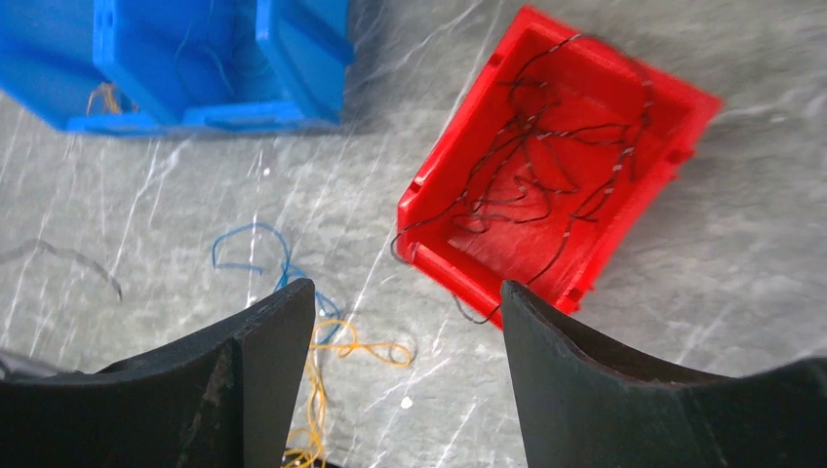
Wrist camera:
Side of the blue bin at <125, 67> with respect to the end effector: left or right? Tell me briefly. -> To grasp the blue bin at <125, 67>, the jaws have to slide left.
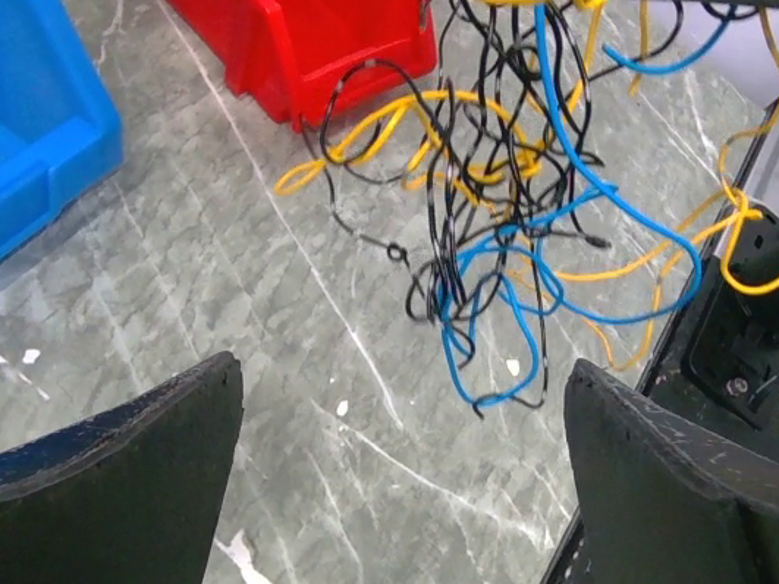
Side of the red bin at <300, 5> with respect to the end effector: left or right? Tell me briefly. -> To grasp the red bin at <300, 5>, the jaws have to slide left.
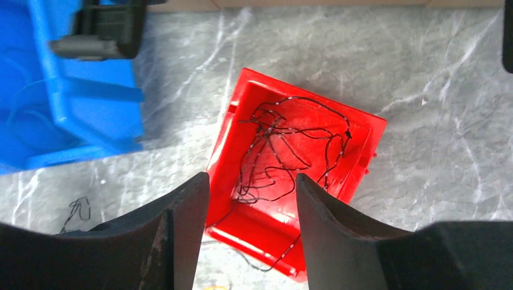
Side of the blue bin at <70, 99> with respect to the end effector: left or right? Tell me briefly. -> To grasp the blue bin at <70, 99>, the jaws have to slide left.
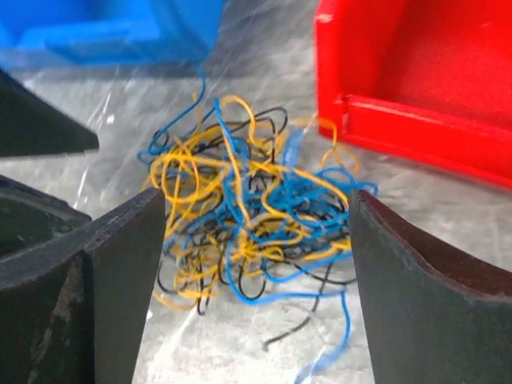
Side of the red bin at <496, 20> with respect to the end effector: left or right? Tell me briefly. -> To grasp the red bin at <496, 20>, the jaws have to slide right.
